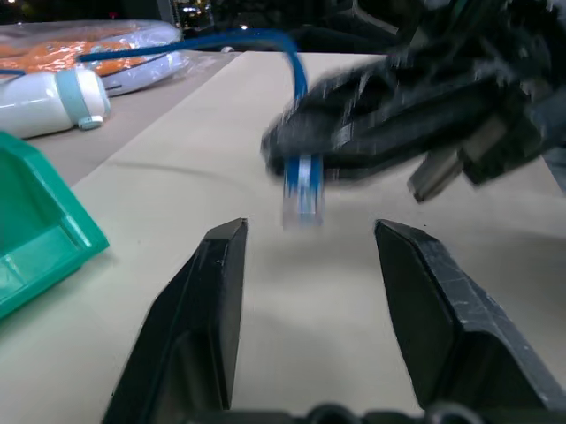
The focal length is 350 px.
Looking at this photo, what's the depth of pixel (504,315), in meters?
Approx. 0.062 meters
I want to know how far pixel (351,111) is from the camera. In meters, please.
Approx. 0.096 meters
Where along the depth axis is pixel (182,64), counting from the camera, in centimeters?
Approx. 46.1 centimeters
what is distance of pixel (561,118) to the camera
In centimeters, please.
Approx. 10.1 centimeters
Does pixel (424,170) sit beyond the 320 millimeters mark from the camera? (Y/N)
N
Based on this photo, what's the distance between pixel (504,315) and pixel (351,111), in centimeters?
Approx. 6.2 centimeters
